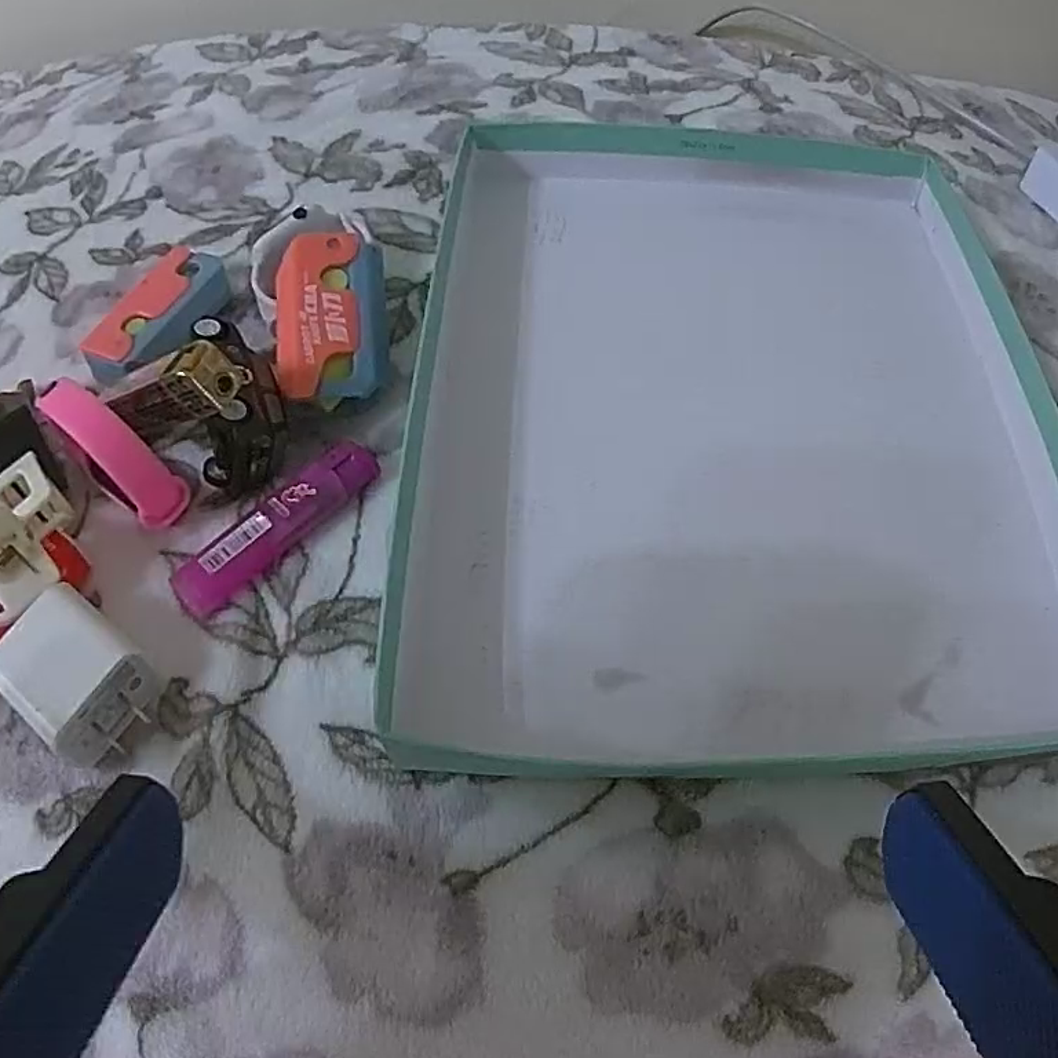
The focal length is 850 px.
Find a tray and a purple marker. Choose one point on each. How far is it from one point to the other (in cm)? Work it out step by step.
Tray: pixel (743, 481), depth ~ 28.7 cm
Purple marker: pixel (284, 518), depth ~ 27.4 cm
Gap across the image ~ 15.6 cm
Depth gap = 28.7 - 27.4 = 1.3 cm
Distance = sqrt(gap across the image**2 + depth gap**2) = sqrt(15.6**2 + 1.3**2) = 15.7 cm
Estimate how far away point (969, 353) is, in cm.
32.2
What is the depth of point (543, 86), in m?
0.449
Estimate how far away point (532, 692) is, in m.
0.248
